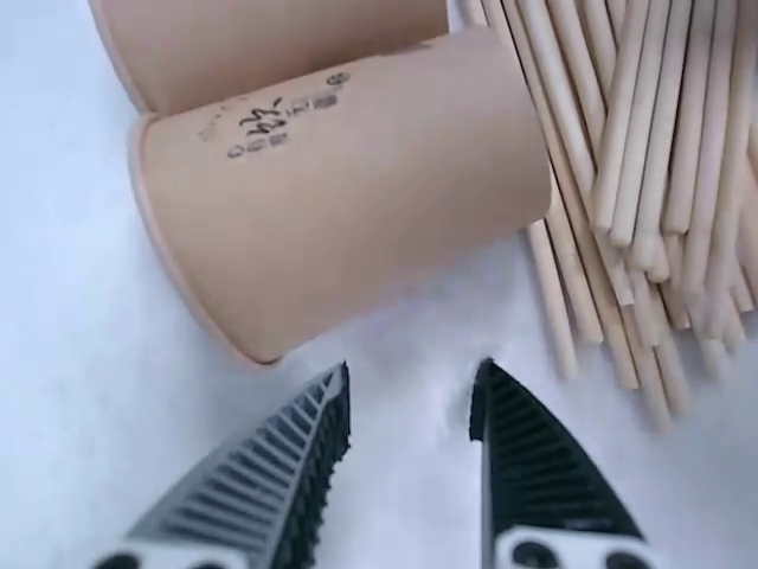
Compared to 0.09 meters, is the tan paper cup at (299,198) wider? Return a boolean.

False

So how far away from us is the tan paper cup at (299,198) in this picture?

It's roughly 0.106 meters from the lens.

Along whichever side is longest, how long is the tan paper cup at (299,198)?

0.080 meters, roughly.

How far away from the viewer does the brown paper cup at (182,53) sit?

Roughly 0.124 meters from the viewpoint.

